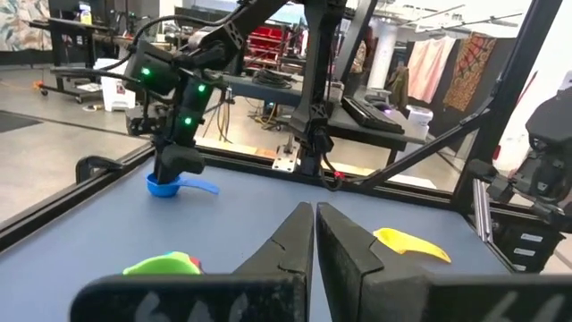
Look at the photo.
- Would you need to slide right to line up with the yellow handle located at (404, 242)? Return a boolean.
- true
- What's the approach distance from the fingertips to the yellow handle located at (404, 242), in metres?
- 0.312 m
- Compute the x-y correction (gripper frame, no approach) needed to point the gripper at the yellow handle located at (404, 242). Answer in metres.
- 0.182 m right, 0.233 m down
